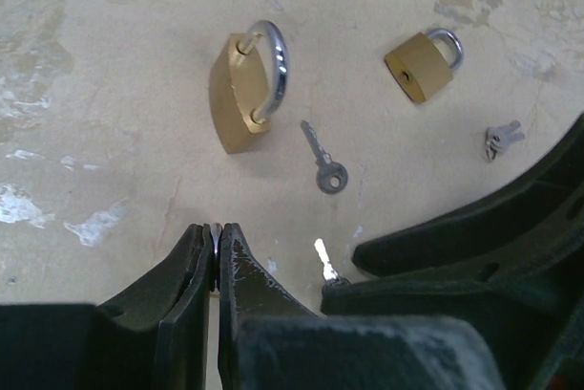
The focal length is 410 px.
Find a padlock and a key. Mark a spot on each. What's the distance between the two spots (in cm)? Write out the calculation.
Padlock: at (422, 70), depth ~ 24.9 cm
Key: at (332, 174), depth ~ 23.0 cm
Difference across the image ~ 8.6 cm
Depth difference = 24.9 - 23.0 = 1.9 cm
Distance = sqrt(difference across the image**2 + depth difference**2) = sqrt(8.6**2 + 1.9**2) = 8.8 cm
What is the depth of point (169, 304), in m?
0.076
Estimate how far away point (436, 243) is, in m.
0.191
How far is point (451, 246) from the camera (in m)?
0.187
